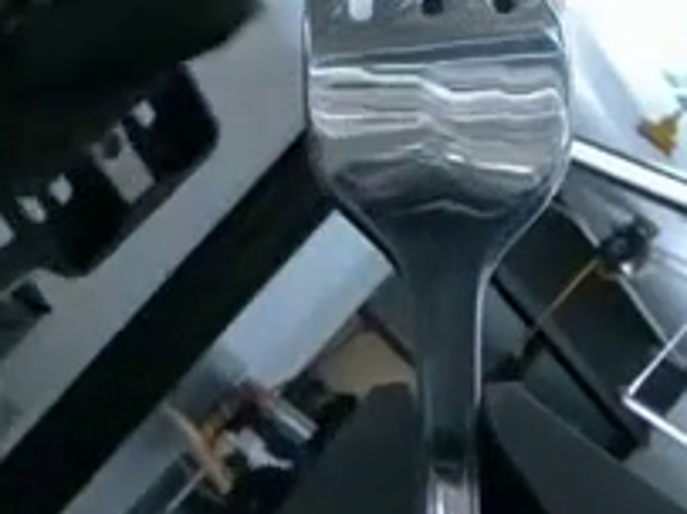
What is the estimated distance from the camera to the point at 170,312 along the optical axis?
597 millimetres

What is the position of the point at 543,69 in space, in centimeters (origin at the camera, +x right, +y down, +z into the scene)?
(1.9, -1.8, 10.7)

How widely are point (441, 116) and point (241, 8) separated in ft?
0.337

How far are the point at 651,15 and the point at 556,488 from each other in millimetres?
3603

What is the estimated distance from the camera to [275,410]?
483.5cm

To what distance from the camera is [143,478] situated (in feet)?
15.500

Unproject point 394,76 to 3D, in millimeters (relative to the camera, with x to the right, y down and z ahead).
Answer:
(5, -18, 107)

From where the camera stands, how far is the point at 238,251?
59.8 centimetres

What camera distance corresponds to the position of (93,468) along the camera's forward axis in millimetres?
600

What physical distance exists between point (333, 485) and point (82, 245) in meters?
0.174

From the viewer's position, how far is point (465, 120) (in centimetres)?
10.6

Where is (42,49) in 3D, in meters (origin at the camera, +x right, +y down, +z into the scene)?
(-0.060, -0.042, 0.220)

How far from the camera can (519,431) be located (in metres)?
0.094

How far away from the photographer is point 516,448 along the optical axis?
0.295ft

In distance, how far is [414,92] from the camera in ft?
0.350

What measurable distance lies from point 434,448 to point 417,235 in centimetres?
2.3
